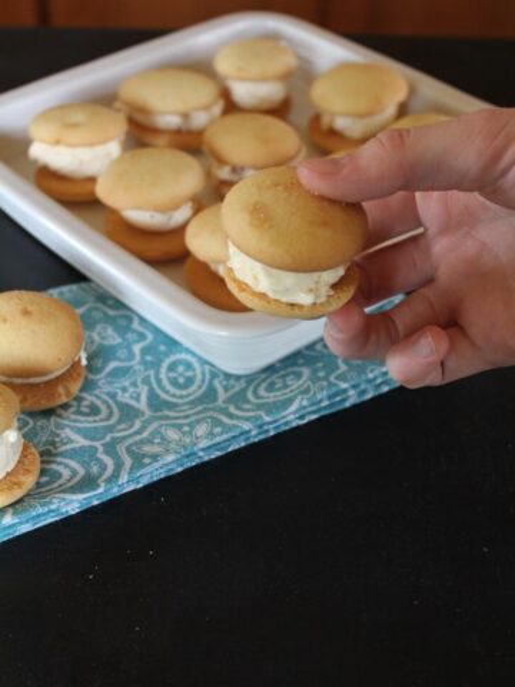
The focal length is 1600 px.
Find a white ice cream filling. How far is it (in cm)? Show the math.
Pixel: (283, 279)
Edge pixels: (228, 265), (332, 291)
Size in the image = √((332 - 228)² + (291 - 265)²) = 107 px
True size ≈ 4.2 cm
Distance from the camera = focal length × true size / size in the image = 1600 × 4.2 / 107 = 62.8 cm
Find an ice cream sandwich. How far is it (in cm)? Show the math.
Pixel: (291, 246)
Edge pixels: (238, 183), (341, 305)
Size in the image = √((341 - 238)² + (305 - 183)²) = 160 px
True size ≈ 6.0 cm
Distance from the camera = focal length × true size / size in the image = 1600 × 6.0 / 160 = 60.0 cm
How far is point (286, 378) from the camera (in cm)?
72.7
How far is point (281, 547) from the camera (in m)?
0.65
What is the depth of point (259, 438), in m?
0.70
